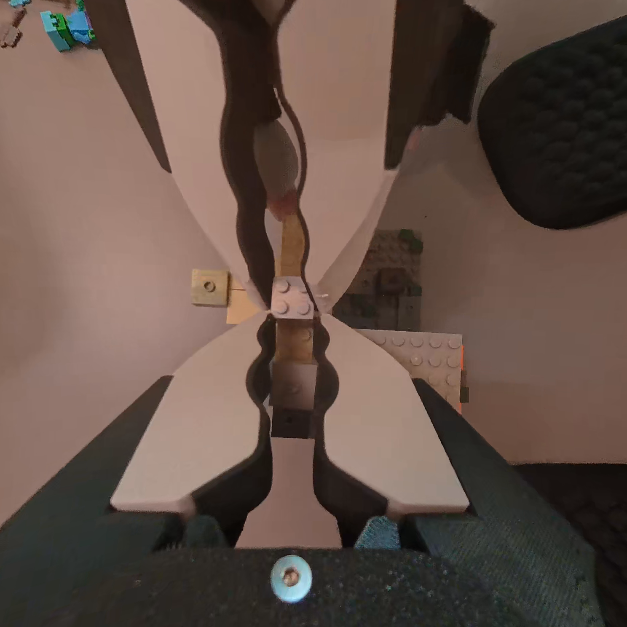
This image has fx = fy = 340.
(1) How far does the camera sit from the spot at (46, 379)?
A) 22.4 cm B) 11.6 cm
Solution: A
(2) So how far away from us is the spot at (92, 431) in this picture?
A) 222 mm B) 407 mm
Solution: A
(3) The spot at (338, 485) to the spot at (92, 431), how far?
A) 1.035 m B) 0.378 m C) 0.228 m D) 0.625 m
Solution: C
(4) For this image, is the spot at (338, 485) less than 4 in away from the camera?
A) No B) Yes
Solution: B
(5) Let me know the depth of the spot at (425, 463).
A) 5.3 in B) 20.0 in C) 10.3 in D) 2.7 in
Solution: D
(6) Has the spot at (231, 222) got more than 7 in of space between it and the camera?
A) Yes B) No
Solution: B
